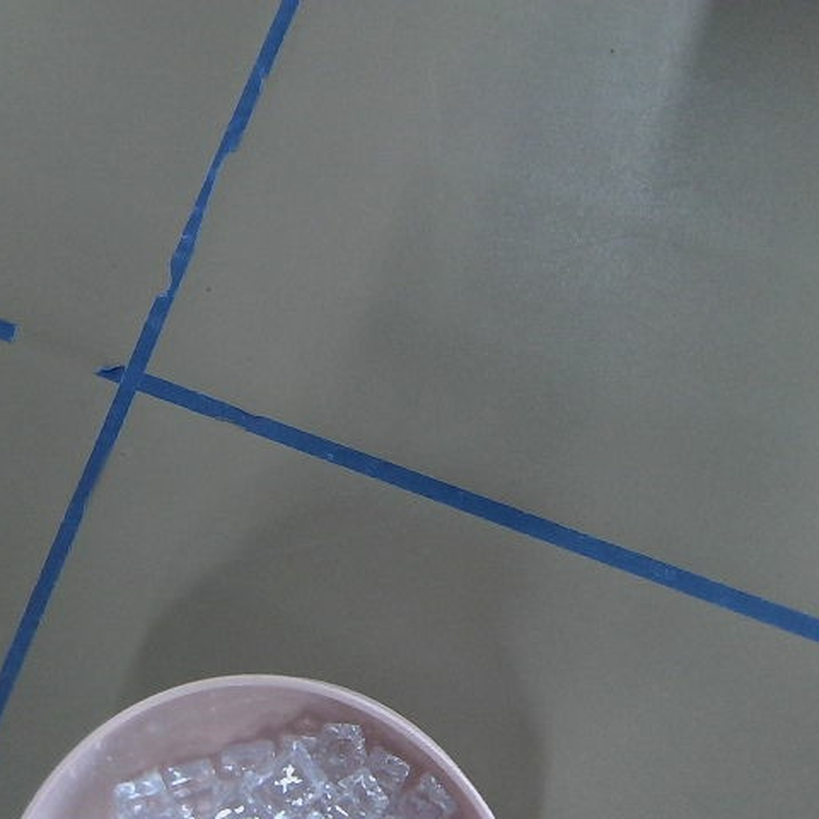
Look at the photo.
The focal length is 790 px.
Give the depth of the ice at (342, 743) relative to the camera. 34.3 cm
Quick check: the ice at (342, 743) wider than 1 cm? Yes
